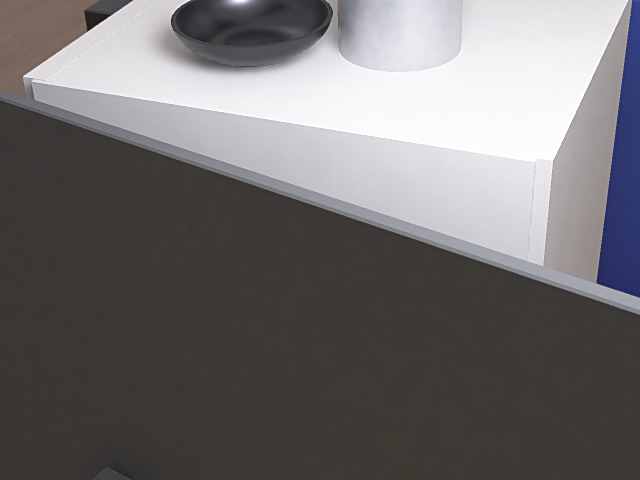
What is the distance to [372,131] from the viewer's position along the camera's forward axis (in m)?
0.60

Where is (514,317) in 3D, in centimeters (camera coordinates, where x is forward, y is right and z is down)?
(37.3, 6.6, 2.6)

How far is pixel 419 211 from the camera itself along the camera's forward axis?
61.2cm

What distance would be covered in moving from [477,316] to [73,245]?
0.703 feet

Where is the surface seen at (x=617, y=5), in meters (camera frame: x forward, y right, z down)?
(0.741, 0.202, -0.159)

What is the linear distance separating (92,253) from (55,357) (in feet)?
0.30

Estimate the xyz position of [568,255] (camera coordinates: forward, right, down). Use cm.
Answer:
(69.9, 15.9, 1.0)

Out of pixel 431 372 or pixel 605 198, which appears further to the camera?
pixel 605 198

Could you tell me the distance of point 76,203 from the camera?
493 millimetres

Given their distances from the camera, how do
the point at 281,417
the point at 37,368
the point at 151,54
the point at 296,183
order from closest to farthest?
the point at 281,417
the point at 37,368
the point at 296,183
the point at 151,54

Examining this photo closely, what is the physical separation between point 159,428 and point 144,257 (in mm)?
106

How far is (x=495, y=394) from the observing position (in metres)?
0.40

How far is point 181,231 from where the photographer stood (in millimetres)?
458

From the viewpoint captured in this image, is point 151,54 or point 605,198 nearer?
point 151,54

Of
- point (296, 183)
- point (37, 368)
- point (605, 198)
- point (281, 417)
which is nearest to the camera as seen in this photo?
point (281, 417)

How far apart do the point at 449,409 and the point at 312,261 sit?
0.08 meters

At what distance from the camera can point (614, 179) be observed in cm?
111.3

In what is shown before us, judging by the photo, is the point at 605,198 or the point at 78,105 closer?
the point at 78,105

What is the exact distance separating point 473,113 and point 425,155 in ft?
0.15

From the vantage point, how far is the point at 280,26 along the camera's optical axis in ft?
2.36

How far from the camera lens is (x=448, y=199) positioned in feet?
1.97

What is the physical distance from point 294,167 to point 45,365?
6.98 inches

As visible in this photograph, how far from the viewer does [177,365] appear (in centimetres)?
50.8
